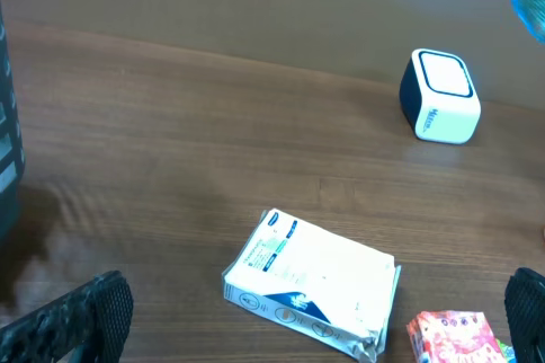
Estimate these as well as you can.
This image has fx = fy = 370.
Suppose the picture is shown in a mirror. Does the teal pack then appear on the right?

No

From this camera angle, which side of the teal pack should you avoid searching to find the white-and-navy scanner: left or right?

Right

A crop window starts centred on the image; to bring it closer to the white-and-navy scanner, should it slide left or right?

Right

